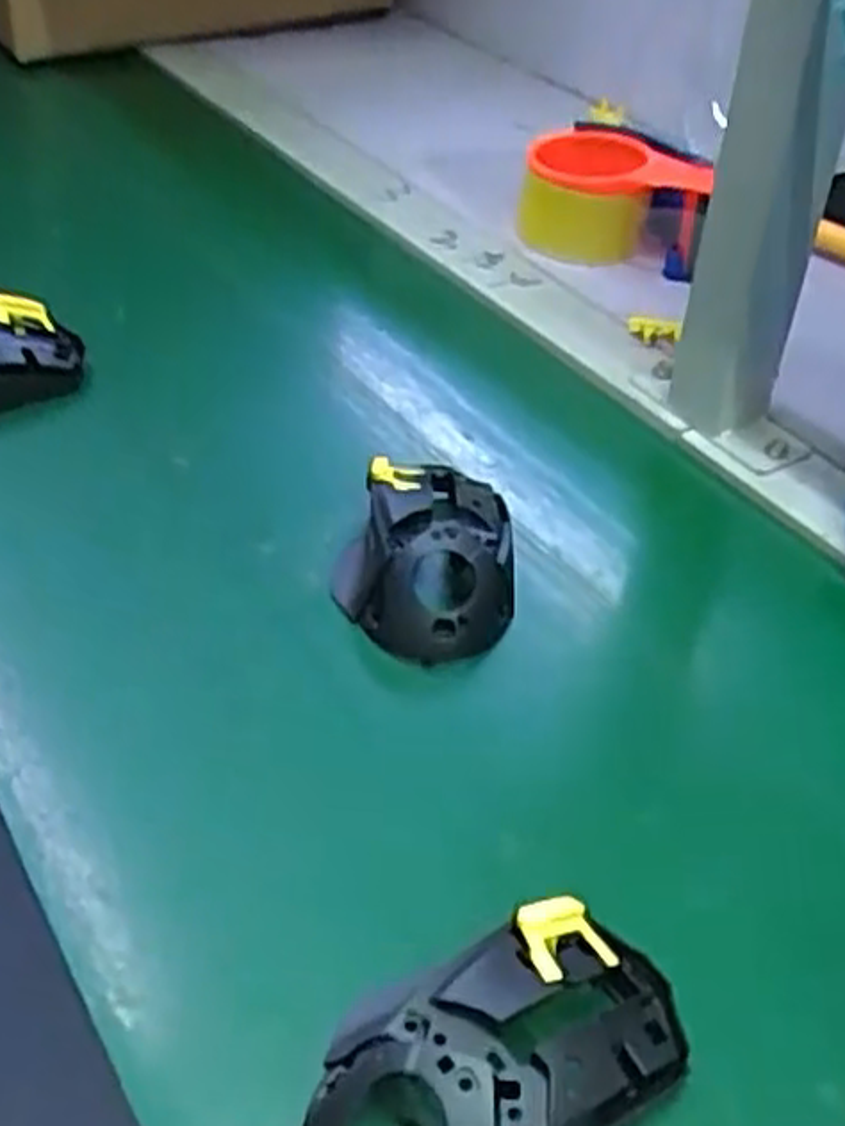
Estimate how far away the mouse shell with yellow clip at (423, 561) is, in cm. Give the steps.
Opposite edges: (423, 463), (423, 666)
True size ≈ 8.7 cm
Size in pixels = 666 − 463 = 203 px
Focal length ≈ 1180 px
Distance from the camera = focal length × true size ÷ size in pixels = 1180 × 8.7 ÷ 203 = 50.6 cm
